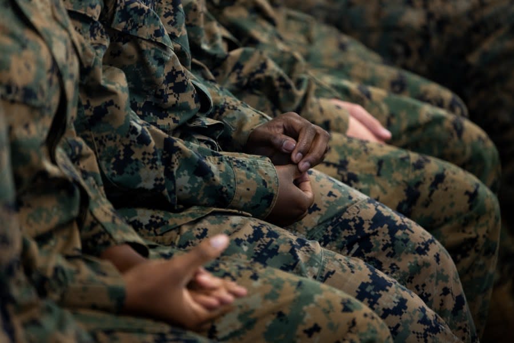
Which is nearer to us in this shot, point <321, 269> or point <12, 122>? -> point <12, 122>
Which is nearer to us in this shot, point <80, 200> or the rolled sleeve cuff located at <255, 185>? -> point <80, 200>
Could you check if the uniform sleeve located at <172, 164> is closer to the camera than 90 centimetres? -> no
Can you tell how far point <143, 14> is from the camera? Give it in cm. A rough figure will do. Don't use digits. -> one hundred sixty-two centimetres
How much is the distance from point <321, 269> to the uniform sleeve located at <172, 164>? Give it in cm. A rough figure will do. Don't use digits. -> twenty-eight centimetres
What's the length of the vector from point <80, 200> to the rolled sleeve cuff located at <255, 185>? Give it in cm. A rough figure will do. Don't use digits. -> thirty-three centimetres
